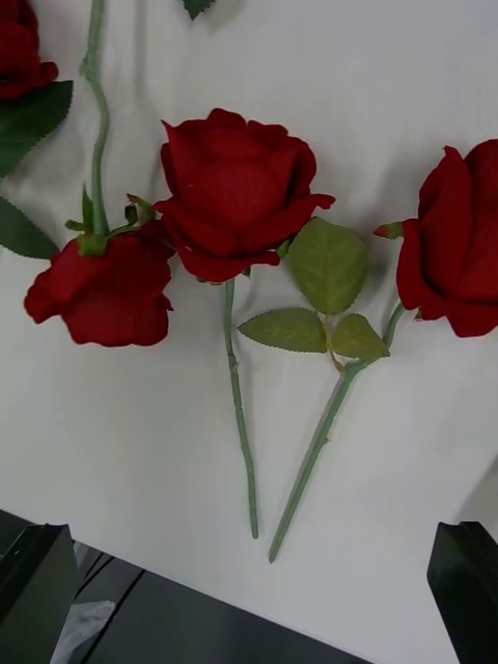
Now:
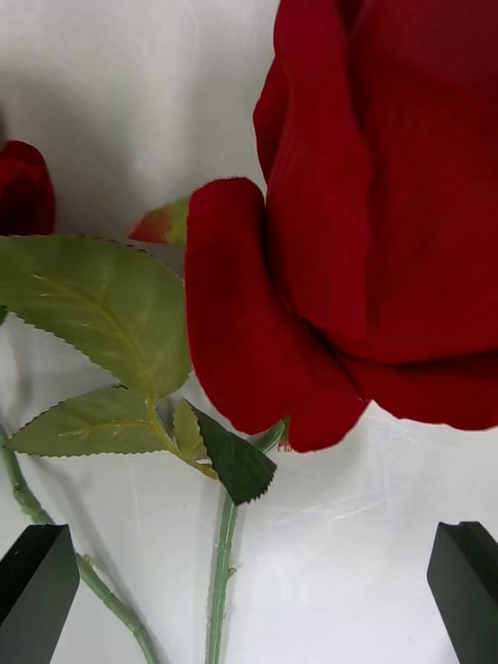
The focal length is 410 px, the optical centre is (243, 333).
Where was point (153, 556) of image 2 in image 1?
[279, 423]
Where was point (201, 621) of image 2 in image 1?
[292, 479]
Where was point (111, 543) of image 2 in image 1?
[258, 409]
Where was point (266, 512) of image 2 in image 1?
[358, 403]
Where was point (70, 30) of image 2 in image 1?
[341, 140]
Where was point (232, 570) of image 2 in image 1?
[325, 442]
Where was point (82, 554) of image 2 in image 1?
[236, 414]
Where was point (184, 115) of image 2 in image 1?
[381, 183]
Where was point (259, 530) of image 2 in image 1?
[350, 416]
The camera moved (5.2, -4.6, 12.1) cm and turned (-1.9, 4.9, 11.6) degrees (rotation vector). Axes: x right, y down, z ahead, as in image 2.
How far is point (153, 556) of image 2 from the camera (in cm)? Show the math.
Match in image 1: (279, 423)
Lens distortion: small
Corrected for the turn = (279, 423) rotated by (1.9, -4.9, -11.6) degrees = (260, 403)
Shift in y = 403 - 556 = -153 px
Pixels from centre = 403 - 333 = 70 px
Depth = (focal length × move down - pixels from centre × move ahead) / shift = (410 × (-4.6) - 70 × 12.1) / (-153) = (-1886 - 847) / (-153) = -2733 / (-153) = 17.9 cm
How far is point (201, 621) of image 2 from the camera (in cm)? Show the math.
Match in image 1: (292, 479)
Lens distortion: too large to triangulate
Estimated depth ≈ 19.7 cm
